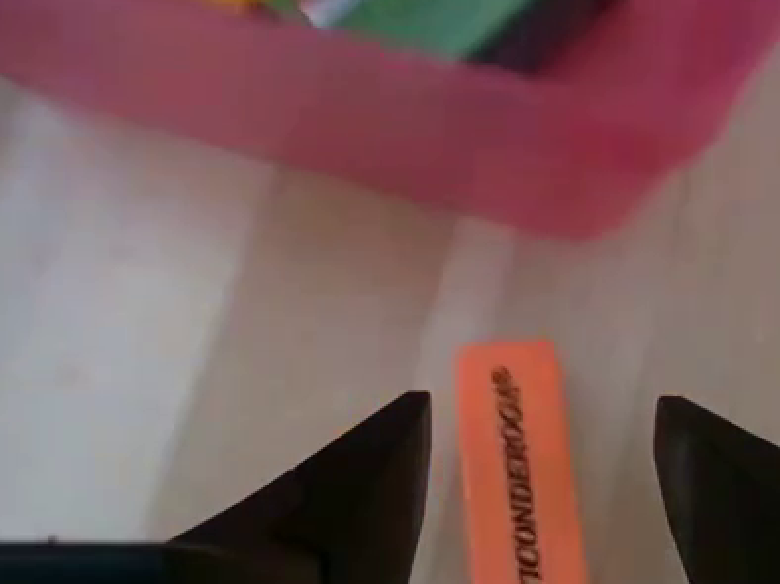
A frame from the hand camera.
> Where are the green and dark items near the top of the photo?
They are inside the pink container.
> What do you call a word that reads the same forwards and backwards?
It is called a palindrome.
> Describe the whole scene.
A gripper with two dark fingers is positioned around an orange block with black lettering on a pale surface. Beyond it is a translucent pink container holding a few items, including something green. The image is somewhat blurry.
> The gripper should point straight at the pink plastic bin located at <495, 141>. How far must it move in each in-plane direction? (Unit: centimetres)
The sideways and vertical offset from the gripper's axis to the pink plastic bin located at <495, 141> is 0.8 centimetres left and 4.6 centimetres up.
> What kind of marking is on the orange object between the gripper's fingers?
Black printed lettering
